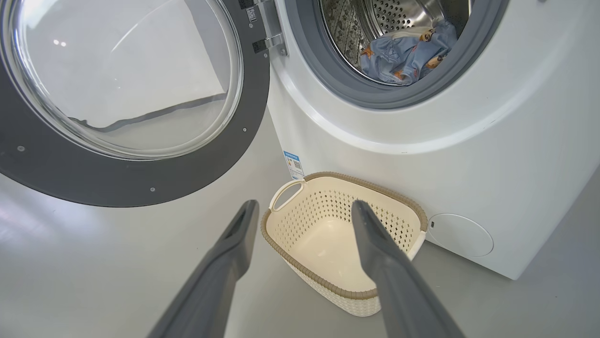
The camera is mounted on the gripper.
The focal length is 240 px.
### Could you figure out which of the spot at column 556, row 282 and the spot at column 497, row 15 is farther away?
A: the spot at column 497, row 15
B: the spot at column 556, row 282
B

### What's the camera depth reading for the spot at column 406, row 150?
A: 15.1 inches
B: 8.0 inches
A

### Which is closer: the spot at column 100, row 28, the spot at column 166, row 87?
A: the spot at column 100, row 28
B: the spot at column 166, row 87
A

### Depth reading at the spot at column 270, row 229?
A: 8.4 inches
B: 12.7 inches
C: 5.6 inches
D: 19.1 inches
D

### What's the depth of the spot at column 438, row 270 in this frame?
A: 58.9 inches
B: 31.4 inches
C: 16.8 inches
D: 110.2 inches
C

